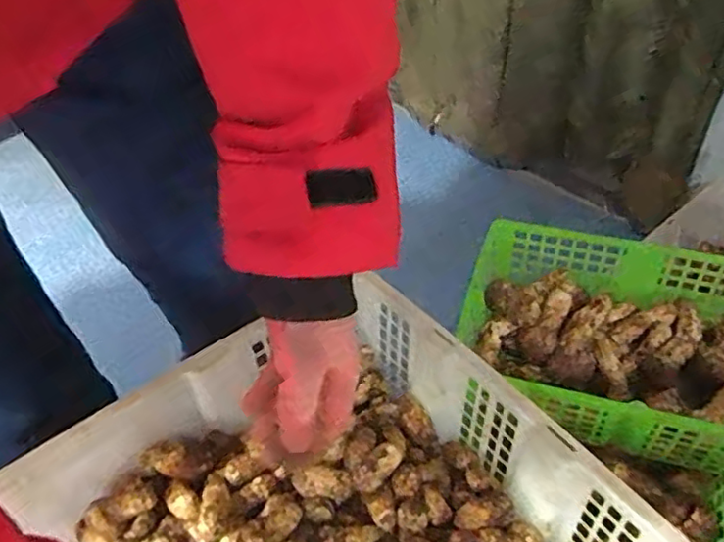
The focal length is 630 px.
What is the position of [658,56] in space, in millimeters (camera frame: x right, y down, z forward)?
(513, -372, 1066)

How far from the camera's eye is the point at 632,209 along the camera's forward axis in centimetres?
128.9

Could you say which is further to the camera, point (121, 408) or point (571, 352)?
point (571, 352)

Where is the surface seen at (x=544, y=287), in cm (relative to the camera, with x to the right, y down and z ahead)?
(20.2, 1.8, 69.2)

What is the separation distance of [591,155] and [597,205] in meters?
0.116

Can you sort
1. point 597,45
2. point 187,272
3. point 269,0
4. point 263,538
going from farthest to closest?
1. point 597,45
2. point 187,272
3. point 263,538
4. point 269,0

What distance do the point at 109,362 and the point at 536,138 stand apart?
99.9 centimetres

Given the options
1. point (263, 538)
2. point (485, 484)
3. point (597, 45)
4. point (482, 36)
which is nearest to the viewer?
point (263, 538)

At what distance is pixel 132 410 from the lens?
19.33 inches

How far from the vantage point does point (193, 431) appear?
523mm

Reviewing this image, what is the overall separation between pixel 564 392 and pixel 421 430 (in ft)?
0.446

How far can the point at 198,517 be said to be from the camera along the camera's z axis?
46.6cm

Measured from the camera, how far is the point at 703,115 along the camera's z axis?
3.465 ft

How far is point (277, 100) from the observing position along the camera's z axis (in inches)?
13.95

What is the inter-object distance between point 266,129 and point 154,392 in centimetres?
24.5

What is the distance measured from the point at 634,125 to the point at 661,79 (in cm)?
11.6

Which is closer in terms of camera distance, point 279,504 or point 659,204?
point 279,504

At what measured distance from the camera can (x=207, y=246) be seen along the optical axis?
573mm

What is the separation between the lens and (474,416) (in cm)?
51.6

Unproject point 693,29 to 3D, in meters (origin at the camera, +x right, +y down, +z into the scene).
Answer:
(0.527, -0.385, 0.977)

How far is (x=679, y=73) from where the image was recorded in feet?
3.435

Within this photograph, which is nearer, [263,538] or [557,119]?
[263,538]

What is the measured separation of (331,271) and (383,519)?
0.730 ft
